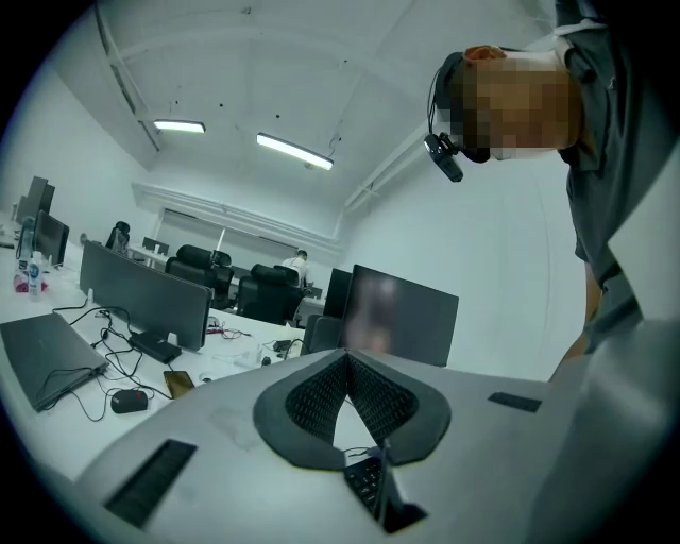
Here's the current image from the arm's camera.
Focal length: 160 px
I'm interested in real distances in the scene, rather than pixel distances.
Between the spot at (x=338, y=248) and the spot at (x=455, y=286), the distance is 2.7 metres.
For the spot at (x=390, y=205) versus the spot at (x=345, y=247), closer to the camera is the spot at (x=390, y=205).
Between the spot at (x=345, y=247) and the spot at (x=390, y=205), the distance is 1.5 metres.
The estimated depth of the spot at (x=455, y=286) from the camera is 1.1 metres.
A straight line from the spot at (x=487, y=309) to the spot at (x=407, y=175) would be 2.2 metres long.
